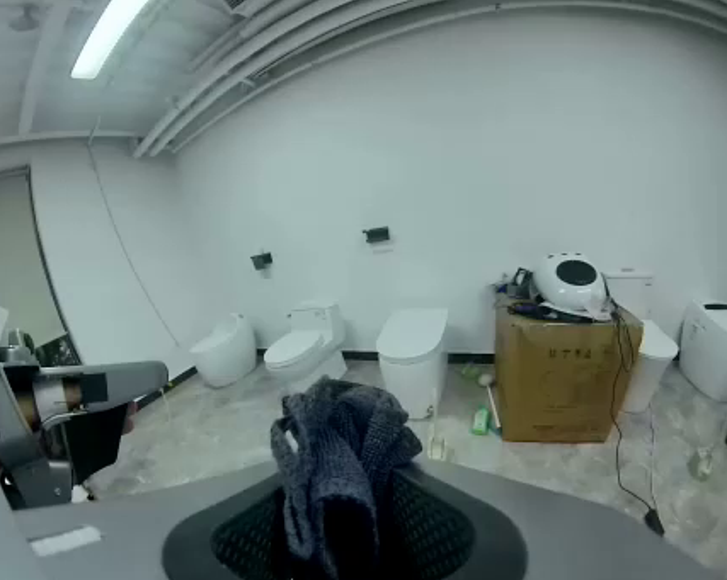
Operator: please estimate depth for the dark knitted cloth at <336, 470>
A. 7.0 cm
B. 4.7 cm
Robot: A.
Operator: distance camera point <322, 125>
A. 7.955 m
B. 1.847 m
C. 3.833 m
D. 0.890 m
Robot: B.
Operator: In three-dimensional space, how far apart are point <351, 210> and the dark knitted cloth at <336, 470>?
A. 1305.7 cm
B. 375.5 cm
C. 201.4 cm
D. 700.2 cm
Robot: C.
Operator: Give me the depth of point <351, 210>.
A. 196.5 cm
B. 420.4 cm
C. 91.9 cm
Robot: A.
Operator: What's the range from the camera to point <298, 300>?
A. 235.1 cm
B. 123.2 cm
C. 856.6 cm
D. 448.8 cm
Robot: A.
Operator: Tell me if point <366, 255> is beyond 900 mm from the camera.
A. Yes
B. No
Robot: A.
